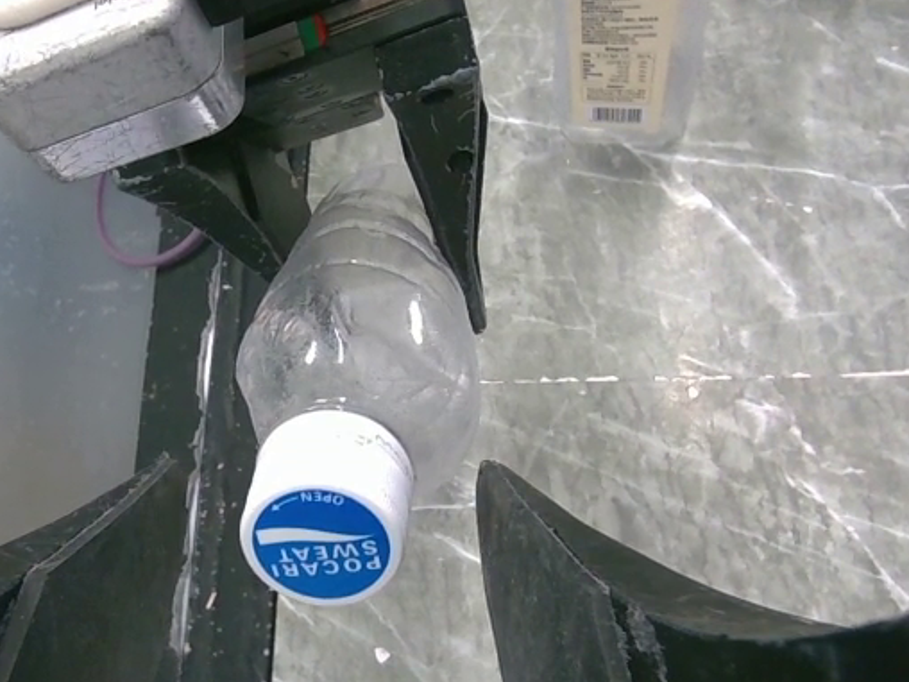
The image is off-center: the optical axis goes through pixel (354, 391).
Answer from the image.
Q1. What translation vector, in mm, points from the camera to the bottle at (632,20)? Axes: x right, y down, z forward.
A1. (137, -182, 341)

